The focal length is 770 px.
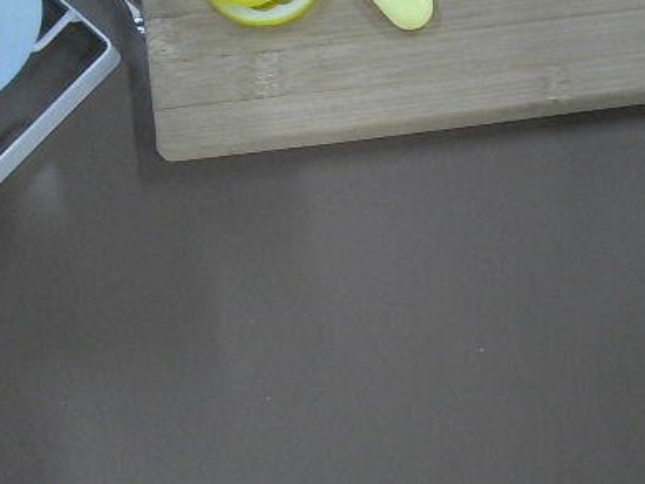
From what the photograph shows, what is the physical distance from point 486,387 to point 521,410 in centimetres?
2.0

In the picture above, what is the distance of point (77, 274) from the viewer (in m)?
0.37

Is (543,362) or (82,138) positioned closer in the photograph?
(543,362)

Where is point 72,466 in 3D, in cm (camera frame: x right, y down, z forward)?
(-11.1, 10.1, 35.7)

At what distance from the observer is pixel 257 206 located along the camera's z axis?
0.38 meters

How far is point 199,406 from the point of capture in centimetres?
36.0

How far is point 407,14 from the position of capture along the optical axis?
1.204ft

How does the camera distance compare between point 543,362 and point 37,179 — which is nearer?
point 543,362

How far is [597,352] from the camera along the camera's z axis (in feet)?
1.17

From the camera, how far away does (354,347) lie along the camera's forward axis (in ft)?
1.19

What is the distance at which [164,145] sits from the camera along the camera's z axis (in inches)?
14.52

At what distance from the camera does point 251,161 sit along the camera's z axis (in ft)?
1.24

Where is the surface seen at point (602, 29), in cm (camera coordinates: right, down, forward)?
(13.8, -10.5, 36.9)

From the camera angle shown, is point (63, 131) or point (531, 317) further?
point (63, 131)

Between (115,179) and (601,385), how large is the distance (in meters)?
0.25

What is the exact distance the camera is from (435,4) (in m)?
0.37

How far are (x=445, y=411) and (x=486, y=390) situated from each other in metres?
0.02

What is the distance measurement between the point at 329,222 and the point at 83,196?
4.59 inches

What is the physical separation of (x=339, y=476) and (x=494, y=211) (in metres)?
0.14

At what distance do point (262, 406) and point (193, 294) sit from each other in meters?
0.06

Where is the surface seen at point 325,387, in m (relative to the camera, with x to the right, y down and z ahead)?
(0.002, 0.068, 0.359)
